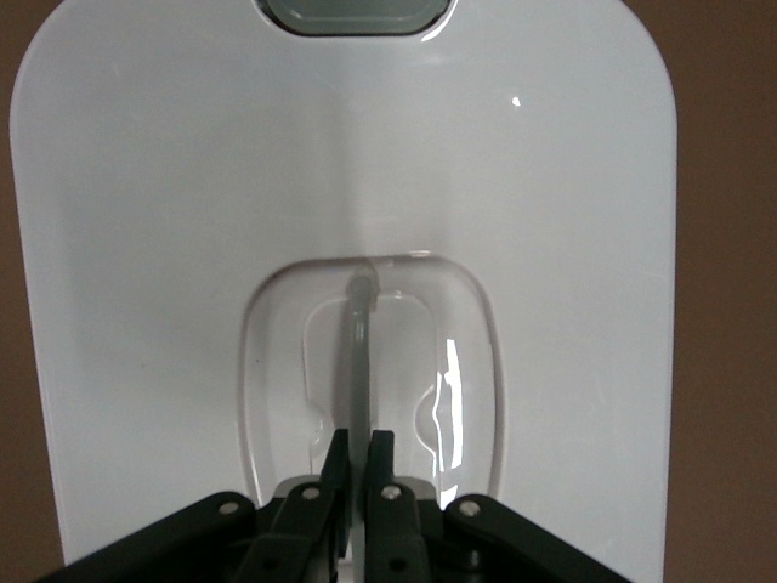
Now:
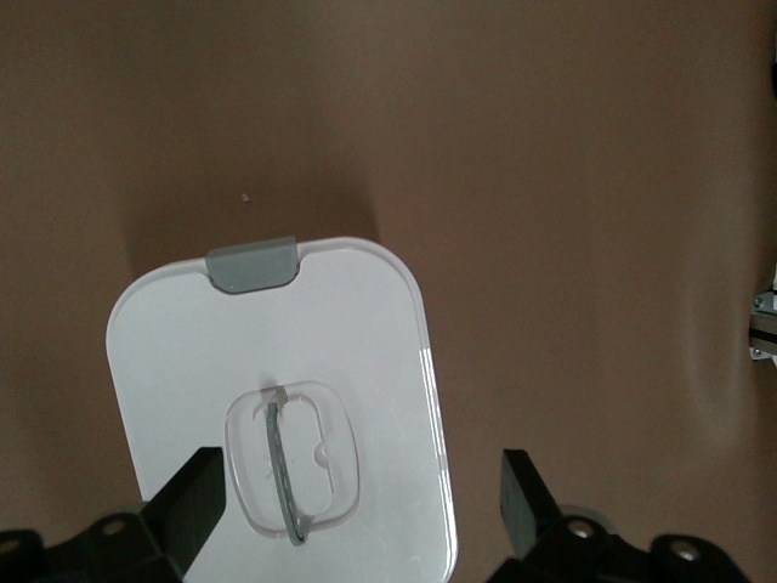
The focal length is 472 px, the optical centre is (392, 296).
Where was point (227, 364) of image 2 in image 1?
[265, 193]
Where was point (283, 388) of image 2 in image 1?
[374, 266]
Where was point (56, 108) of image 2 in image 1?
out of view
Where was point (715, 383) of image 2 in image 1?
out of view
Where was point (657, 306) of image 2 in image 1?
out of view
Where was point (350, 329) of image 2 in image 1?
[534, 154]
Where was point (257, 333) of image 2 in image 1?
[342, 131]
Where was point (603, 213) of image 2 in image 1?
out of view
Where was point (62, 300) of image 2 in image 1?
out of view
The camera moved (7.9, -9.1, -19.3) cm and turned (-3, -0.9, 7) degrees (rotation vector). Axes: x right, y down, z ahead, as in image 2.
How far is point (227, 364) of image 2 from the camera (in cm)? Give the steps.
Same point in image 1: (265, 193)
Lens distortion: small
Without the rotation = (265, 193) rotated by (3, 0.9, -7) degrees = (258, 183)
Parallax in y = 183 − 364 = -181 px
Pixels from centre = 183 − 296 = -113 px
Depth = (focal length × move down − pixels from centre × move ahead) / parallax = (472 × (-9.1) − (-113) × (-19.3)) / (-181) = (-4295.2 − 2180.9) / (-181) = -6476.1 / (-181) = 35.8 cm
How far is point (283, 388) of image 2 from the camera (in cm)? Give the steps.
Same point in image 1: (374, 266)
Lens distortion: small
Without the rotation = (374, 266) rotated by (3, 0.9, -7) degrees = (376, 243)
Parallax in y = 243 − 388 = -145 px
Pixels from centre = 243 − 296 = -53 px
Depth = (focal length × move down − pixels from centre × move ahead) / parallax = (472 × (-9.1) − (-53) × (-19.3)) / (-145) = (-4295.2 − 1022.9) / (-145) = -5318.1 / (-145) = 36.7 cm
